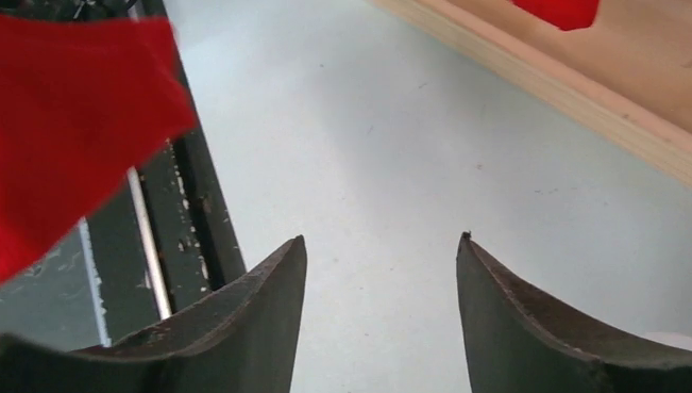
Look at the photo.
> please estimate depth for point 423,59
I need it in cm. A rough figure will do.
Looks like 47 centimeters.
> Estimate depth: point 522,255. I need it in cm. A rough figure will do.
Maybe 39 centimeters.
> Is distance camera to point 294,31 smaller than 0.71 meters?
Yes
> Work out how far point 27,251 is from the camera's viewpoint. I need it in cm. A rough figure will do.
I'd say 14 centimeters.
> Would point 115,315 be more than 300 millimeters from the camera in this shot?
Yes
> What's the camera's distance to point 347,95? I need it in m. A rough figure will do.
Looks like 0.48 meters.
